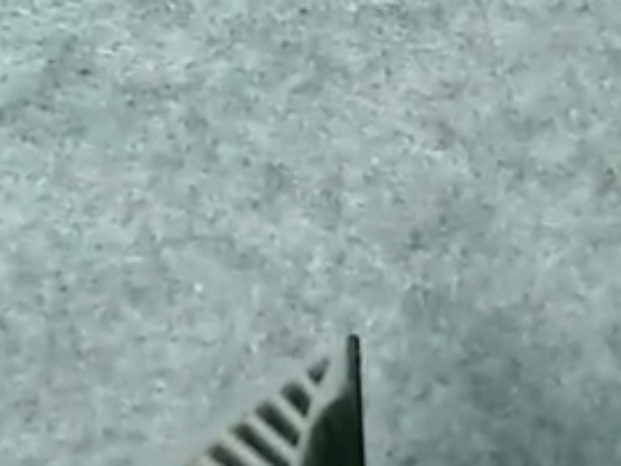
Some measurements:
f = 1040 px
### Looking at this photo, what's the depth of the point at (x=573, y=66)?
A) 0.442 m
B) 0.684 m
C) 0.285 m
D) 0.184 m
D)

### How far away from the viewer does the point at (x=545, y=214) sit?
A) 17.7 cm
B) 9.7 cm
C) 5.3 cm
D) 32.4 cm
A)

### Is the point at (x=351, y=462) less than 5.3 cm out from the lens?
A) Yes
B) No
B)

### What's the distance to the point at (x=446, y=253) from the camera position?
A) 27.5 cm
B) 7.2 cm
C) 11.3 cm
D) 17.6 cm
D)

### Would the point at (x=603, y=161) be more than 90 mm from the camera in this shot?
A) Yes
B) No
A)

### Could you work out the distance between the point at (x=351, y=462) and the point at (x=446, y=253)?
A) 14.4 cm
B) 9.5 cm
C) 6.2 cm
C)

